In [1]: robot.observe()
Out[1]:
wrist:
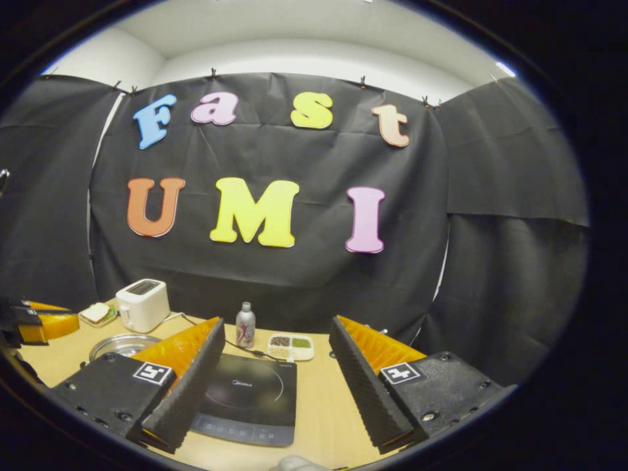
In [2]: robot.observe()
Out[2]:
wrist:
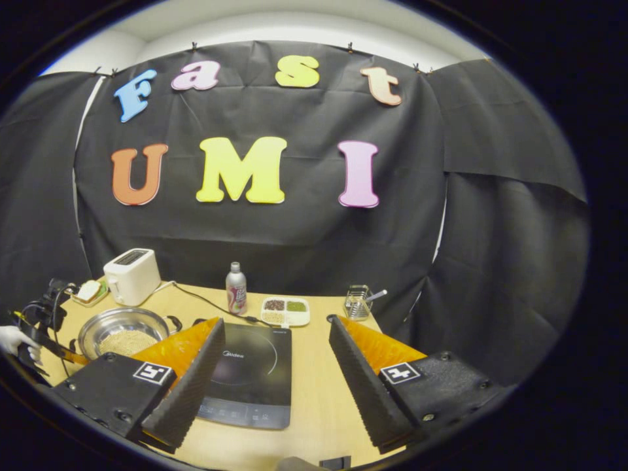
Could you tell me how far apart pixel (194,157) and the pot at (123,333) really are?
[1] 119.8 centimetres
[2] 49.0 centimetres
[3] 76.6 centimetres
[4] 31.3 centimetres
[3]
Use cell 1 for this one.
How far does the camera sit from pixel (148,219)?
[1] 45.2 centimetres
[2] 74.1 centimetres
[2]
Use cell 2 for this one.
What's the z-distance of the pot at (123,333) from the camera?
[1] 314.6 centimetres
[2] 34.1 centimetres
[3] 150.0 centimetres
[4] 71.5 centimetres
[2]
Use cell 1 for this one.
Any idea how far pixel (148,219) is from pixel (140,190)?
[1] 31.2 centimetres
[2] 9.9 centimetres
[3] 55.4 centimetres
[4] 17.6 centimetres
[4]
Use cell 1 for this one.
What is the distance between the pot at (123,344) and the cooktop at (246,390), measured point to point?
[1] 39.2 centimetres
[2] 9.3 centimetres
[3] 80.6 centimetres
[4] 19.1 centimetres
[1]
